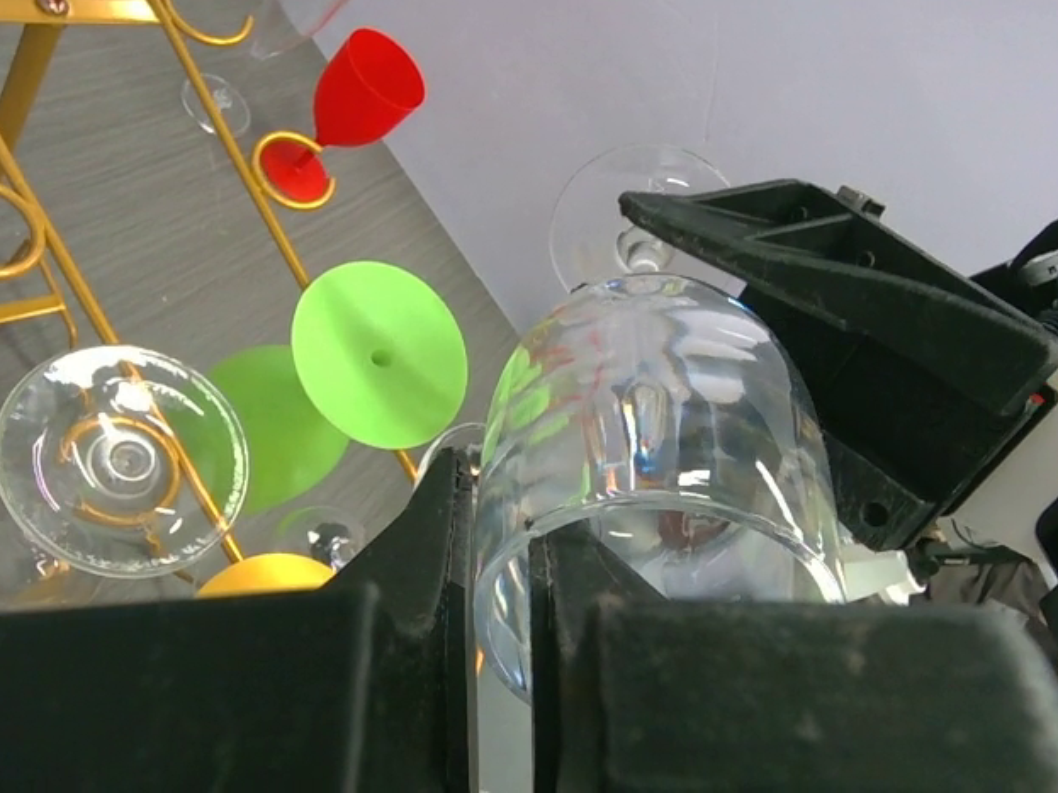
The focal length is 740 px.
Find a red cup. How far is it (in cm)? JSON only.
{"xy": [369, 87], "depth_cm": 62.5}
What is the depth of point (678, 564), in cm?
11.3
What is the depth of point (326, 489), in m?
0.65
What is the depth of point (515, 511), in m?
0.11
